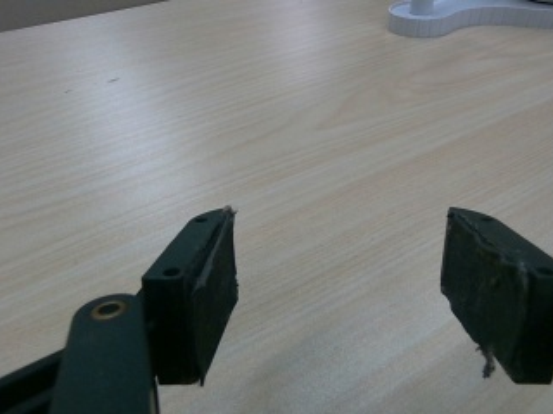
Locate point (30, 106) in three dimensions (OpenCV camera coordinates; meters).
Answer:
(-0.160, -0.066, 0.257)

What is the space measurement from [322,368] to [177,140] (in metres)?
0.150

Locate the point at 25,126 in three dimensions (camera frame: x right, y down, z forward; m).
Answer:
(-0.150, -0.048, 0.235)

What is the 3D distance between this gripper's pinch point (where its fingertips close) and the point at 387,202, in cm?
6.1

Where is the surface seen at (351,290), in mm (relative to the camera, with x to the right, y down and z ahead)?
(27, 30, 131)

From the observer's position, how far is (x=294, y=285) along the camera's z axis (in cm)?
13.4

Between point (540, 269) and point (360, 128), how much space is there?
157 millimetres

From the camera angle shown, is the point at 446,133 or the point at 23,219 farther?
the point at 446,133

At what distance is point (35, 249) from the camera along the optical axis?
158 mm

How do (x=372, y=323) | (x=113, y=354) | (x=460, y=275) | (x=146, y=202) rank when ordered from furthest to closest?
(x=146, y=202) > (x=372, y=323) > (x=460, y=275) > (x=113, y=354)

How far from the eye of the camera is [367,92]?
245 millimetres

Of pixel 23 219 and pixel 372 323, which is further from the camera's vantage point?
pixel 23 219

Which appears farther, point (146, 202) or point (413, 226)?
point (146, 202)

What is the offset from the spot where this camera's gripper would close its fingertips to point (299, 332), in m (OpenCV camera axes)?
(-0.012, 0.034, 0.010)

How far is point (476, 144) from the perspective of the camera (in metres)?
0.193

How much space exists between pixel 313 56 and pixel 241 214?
0.621ft

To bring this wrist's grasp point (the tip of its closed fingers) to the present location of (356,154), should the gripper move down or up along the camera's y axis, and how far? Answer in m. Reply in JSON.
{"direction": "up", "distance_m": 0.034}

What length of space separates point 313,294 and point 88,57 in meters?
0.297

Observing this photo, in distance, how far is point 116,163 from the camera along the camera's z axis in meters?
0.200

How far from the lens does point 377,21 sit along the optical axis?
1.168 feet

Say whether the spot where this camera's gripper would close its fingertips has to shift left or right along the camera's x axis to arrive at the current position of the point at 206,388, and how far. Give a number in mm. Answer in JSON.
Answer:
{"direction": "left", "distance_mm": 40}

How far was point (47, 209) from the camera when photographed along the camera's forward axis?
176mm

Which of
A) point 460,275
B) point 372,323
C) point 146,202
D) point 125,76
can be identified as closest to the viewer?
point 460,275

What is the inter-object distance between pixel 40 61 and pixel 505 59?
373 mm

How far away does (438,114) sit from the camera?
0.218m

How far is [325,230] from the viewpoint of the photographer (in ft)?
0.504

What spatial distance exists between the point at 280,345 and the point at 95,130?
0.178 m
